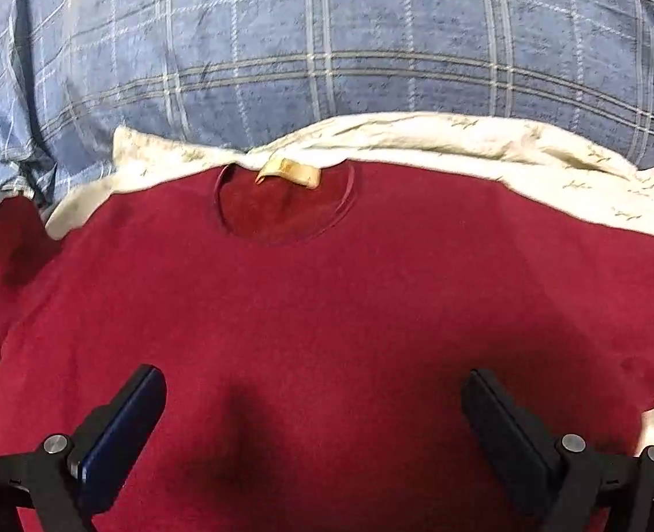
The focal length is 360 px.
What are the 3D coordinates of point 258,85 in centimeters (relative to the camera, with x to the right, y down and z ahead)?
(-6.0, -16.2, 28.4)

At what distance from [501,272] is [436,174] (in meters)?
0.10

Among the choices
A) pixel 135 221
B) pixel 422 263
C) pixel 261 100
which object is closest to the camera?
pixel 422 263

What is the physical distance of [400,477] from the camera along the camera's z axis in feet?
0.37

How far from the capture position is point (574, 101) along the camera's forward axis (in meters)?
0.23

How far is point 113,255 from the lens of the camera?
0.697 ft

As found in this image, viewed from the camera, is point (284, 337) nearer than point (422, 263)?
Yes

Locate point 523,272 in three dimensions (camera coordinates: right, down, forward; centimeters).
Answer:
(10.3, 0.4, 16.6)

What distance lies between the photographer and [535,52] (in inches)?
8.67

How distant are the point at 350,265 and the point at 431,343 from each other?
2.46 inches

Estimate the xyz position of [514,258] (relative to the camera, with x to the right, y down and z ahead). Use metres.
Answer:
(0.102, -0.004, 0.174)

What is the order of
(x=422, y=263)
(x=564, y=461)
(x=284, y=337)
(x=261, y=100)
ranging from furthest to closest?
(x=261, y=100), (x=422, y=263), (x=284, y=337), (x=564, y=461)

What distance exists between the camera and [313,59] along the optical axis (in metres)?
0.27

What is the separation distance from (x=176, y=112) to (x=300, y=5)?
15.8 centimetres

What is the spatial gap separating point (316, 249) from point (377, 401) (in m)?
0.10

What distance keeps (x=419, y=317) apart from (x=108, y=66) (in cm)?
39.3

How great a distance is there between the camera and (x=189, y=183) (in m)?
0.27

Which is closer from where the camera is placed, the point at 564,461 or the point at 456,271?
the point at 564,461

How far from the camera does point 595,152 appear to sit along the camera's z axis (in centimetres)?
23.7

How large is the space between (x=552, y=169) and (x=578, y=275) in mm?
138

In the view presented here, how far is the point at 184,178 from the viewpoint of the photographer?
0.897ft

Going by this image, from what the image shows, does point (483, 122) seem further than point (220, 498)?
Yes

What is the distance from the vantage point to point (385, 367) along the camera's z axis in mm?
144
